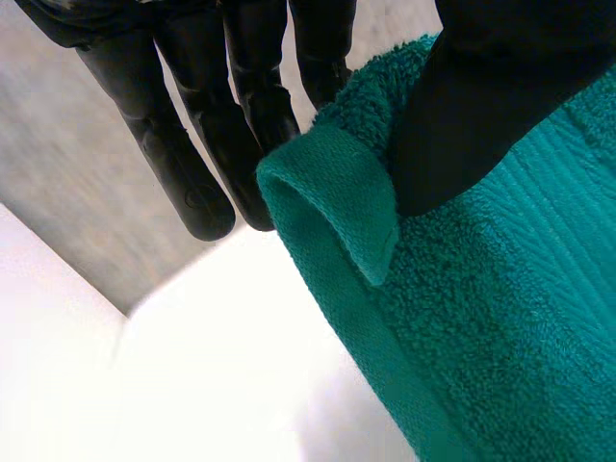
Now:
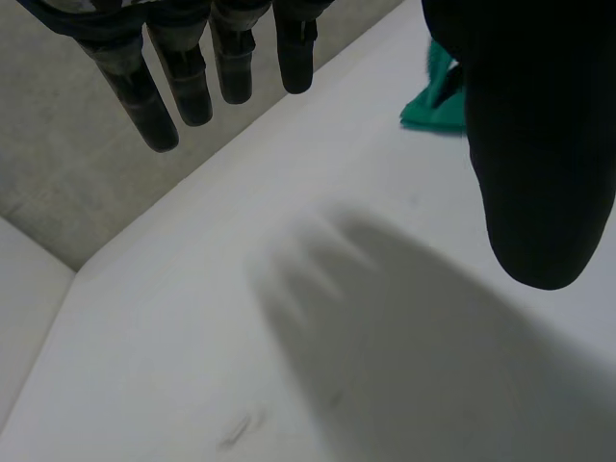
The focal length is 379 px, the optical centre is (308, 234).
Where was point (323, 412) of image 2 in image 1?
out of view
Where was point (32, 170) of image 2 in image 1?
[97, 218]
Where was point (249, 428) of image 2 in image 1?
out of view
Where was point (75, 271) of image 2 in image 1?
[124, 314]
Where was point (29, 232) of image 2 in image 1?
[86, 276]
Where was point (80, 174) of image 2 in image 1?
[141, 223]
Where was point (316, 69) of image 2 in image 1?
hidden
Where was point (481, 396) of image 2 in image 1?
out of view
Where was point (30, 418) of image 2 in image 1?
out of view
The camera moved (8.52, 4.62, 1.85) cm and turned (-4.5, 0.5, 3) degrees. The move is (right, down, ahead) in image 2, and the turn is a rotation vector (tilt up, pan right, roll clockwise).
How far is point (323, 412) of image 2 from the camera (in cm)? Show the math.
Match in image 1: out of view, so can't triangulate
Depth by eye ~ 15.6 cm
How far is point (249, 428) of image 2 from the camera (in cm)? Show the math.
Match in image 1: out of view, so can't triangulate
Depth by eye ~ 17.3 cm
